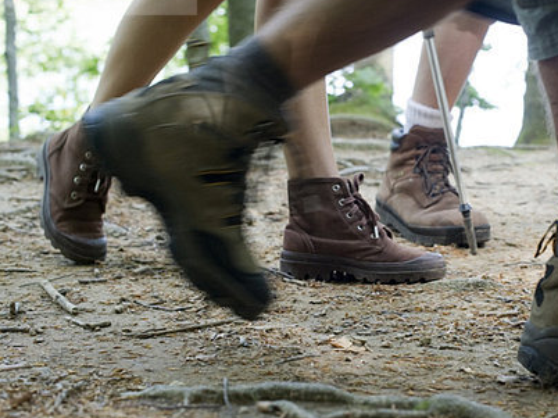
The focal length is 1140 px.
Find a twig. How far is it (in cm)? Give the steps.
Location: (179, 329)
Edge pixels: (124, 333), (236, 320)
Size in the image = sqrt((236 - 124)^2 + (333 - 320)^2) = 113 px
True size: about 12.8 cm
Distance from the camera = focal length * true size / size in the image = 1140 * 12.8 / 113 = 129.1 cm
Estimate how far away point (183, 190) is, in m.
1.056
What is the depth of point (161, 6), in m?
1.679
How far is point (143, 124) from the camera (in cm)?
105.9
